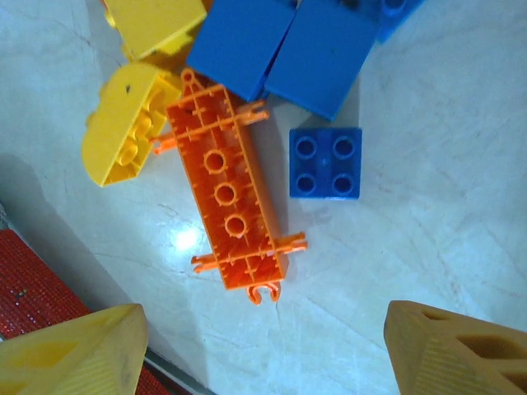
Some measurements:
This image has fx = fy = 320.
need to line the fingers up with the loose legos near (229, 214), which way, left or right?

left

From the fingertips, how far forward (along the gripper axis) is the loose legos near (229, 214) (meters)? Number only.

0.070

